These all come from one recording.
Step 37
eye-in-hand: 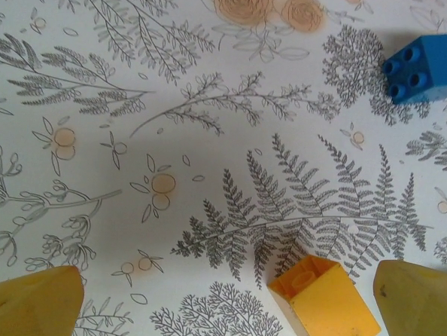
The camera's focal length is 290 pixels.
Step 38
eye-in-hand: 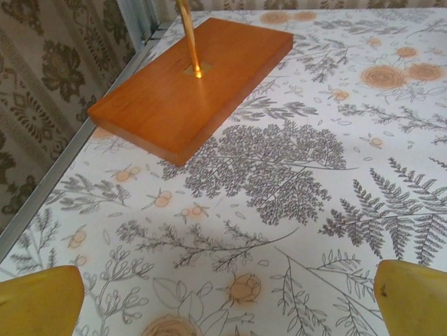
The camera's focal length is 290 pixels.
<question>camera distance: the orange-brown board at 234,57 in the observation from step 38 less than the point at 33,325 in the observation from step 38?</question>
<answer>No.</answer>
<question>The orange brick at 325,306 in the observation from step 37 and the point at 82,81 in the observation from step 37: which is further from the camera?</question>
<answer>point at 82,81 in the observation from step 37</answer>
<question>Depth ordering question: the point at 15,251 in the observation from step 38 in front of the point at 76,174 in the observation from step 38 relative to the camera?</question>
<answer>Yes.</answer>
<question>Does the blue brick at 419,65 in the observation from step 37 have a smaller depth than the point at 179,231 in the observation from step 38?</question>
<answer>Yes.</answer>
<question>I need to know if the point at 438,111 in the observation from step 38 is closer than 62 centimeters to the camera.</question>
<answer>Yes.</answer>
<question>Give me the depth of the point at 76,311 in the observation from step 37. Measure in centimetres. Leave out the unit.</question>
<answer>9.2</answer>
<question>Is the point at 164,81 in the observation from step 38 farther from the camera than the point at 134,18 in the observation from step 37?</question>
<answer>Yes.</answer>
